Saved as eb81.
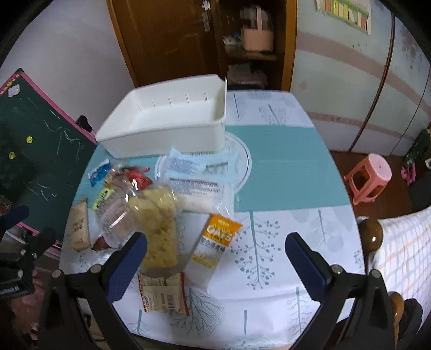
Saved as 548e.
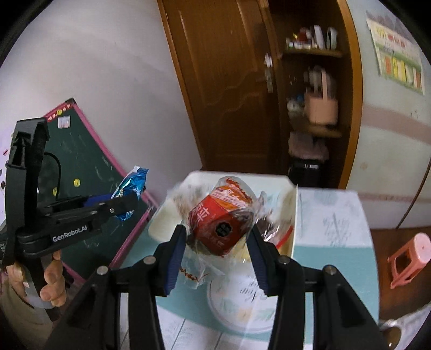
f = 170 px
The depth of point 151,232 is 14 inches.
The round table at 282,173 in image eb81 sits 12 inches from the camera.
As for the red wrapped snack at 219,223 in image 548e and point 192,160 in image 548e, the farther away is point 192,160 in image 548e.
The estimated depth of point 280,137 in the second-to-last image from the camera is 14 inches.
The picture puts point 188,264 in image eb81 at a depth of 9 inches.
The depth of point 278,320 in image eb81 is 7 inches.
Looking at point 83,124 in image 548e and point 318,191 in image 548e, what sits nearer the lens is point 318,191 in image 548e.
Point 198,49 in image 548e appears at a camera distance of 41 inches.
